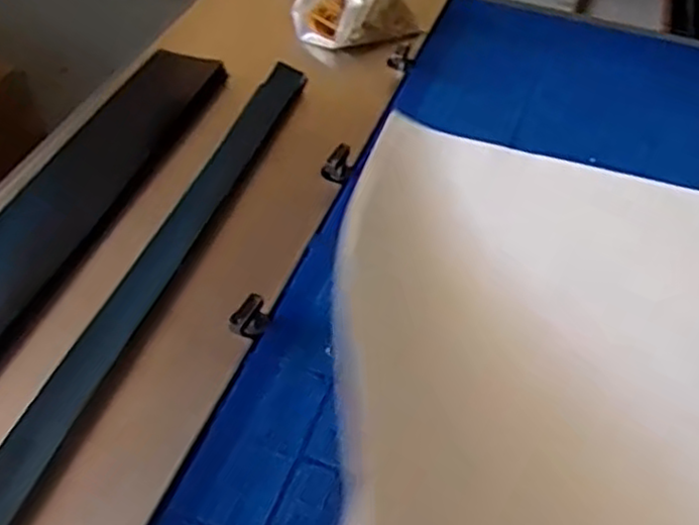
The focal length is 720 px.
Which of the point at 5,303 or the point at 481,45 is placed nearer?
the point at 5,303

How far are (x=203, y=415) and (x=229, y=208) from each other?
30.5 centimetres

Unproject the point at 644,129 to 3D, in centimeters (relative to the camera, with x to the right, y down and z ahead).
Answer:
(45.9, -20.7, 112.9)

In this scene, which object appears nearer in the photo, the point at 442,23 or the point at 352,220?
the point at 352,220

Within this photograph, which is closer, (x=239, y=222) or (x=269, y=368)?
(x=269, y=368)

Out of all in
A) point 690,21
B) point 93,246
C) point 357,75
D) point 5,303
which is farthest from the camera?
point 690,21

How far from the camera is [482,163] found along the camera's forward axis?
1040 millimetres

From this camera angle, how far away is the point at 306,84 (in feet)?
3.859

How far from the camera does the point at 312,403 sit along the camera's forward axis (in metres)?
0.788

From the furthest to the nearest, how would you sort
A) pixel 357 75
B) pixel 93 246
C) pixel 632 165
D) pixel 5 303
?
pixel 357 75 > pixel 632 165 > pixel 93 246 > pixel 5 303

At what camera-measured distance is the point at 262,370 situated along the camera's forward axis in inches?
32.41

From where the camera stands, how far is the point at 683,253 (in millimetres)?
940

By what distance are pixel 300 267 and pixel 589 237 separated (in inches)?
14.99

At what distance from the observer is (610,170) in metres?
1.079

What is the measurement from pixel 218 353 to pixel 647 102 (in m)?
0.813

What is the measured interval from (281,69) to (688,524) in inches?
32.08

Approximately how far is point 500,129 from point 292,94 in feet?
1.076

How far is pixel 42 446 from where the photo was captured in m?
0.728

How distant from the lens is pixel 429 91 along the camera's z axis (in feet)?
3.828

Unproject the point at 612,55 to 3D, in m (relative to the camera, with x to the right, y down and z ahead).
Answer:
(0.460, -0.362, 1.265)

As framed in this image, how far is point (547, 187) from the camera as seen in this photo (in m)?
1.022

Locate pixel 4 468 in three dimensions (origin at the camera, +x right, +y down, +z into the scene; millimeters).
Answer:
(-338, 202, 711)

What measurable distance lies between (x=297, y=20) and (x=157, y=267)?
56.9 centimetres
